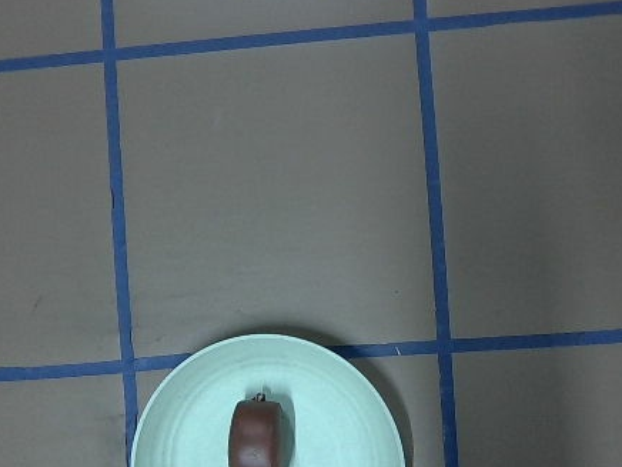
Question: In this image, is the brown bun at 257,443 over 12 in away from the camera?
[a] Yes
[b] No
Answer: a

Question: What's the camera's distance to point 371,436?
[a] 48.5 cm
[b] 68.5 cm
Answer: a

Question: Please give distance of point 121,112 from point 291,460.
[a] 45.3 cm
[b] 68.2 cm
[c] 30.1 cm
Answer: c

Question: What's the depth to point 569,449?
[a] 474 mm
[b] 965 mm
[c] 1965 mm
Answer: a

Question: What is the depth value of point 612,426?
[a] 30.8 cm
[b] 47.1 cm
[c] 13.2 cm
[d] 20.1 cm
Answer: b

